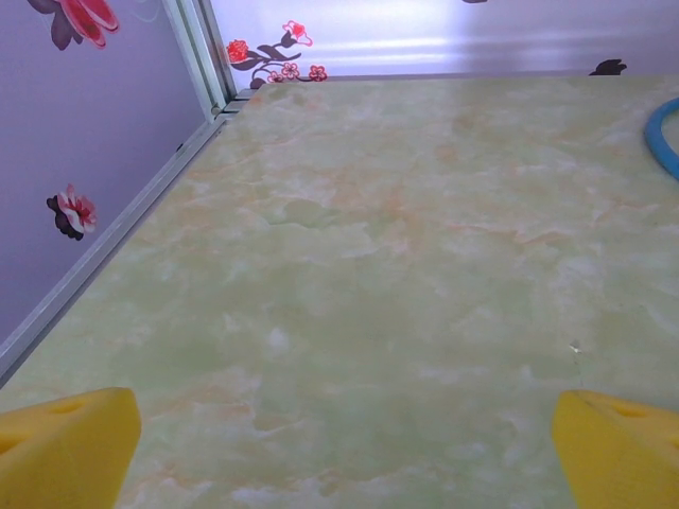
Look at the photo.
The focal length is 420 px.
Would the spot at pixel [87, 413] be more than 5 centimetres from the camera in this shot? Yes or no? Yes
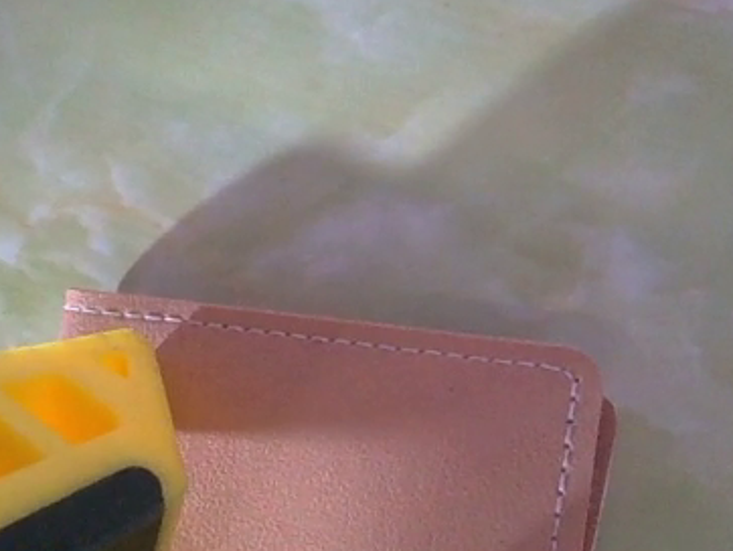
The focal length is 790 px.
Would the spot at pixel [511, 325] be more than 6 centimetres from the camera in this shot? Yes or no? Yes
